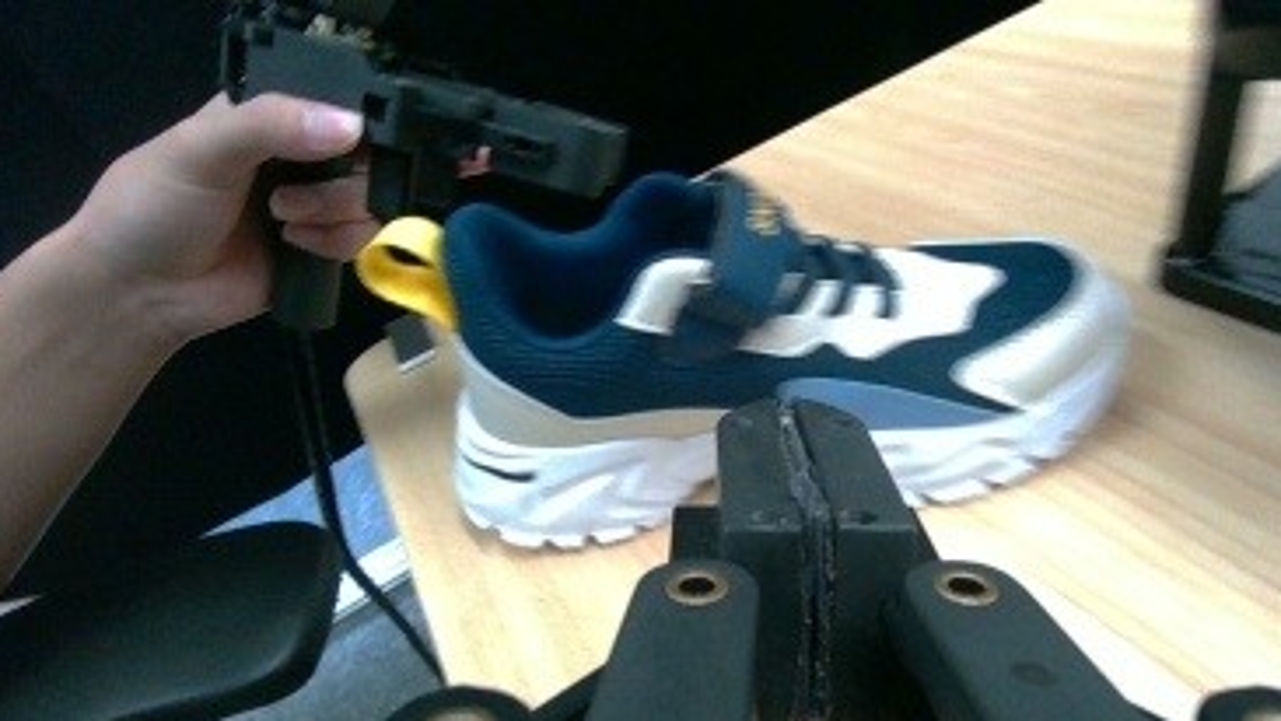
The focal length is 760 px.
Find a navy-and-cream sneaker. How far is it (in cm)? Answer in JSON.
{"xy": [652, 320], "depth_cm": 20.4}
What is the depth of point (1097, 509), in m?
0.218
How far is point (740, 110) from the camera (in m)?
1.089
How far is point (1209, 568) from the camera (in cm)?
19.7
